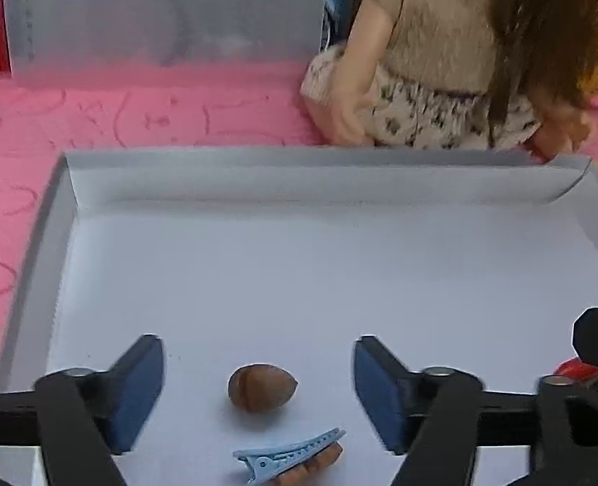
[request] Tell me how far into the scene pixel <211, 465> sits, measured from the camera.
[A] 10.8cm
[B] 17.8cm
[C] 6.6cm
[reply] [B] 17.8cm
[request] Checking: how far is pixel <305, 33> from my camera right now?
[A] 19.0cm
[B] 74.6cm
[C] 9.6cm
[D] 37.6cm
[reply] [D] 37.6cm
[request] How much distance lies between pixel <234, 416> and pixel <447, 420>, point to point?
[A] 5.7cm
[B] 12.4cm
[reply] [B] 12.4cm
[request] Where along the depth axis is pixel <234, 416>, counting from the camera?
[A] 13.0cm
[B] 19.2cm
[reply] [B] 19.2cm
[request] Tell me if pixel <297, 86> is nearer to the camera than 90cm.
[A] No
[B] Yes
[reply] [B] Yes
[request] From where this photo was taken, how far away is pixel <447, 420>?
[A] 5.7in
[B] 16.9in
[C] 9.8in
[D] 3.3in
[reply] [D] 3.3in
